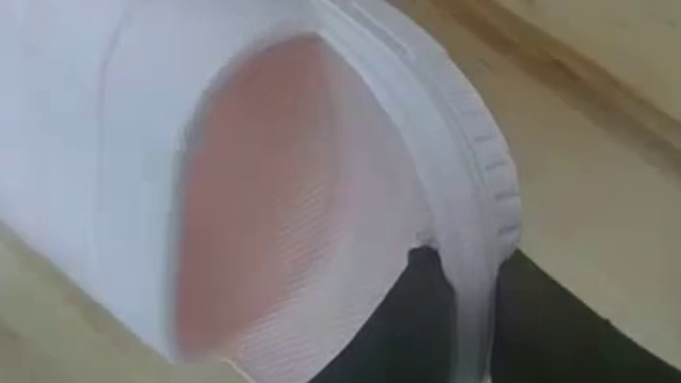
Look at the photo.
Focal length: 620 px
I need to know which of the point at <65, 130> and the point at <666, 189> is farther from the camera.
point at <666, 189>
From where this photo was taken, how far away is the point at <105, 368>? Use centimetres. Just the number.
31.1
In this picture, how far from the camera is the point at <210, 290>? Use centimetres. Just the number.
14.0
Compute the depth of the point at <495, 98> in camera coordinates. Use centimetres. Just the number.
18.9
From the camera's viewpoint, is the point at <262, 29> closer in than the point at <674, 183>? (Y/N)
Y
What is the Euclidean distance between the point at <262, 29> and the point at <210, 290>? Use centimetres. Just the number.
5.9
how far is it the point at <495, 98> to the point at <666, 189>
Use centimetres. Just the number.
5.8
